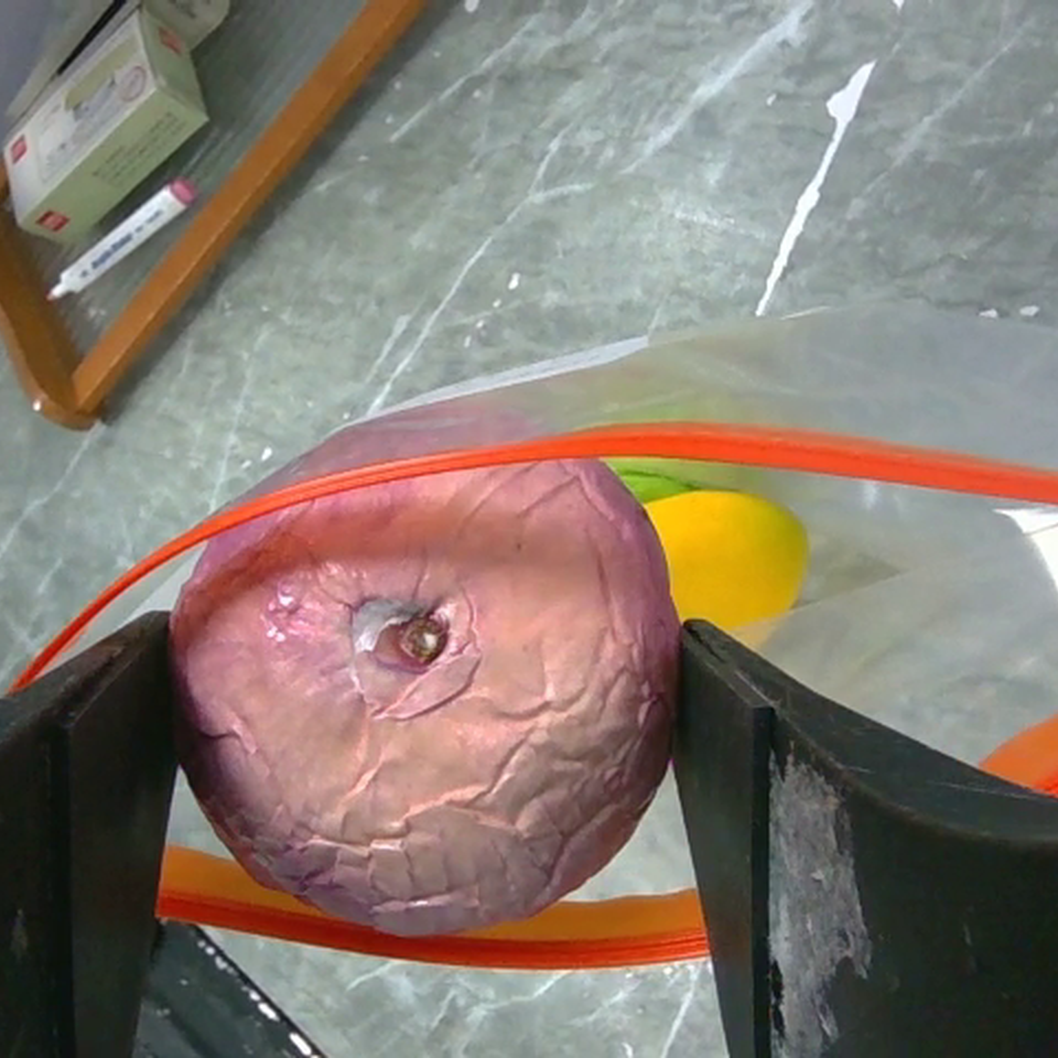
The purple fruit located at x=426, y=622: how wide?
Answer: roughly 67 millimetres
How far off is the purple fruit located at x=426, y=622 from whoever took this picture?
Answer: roughly 122 millimetres
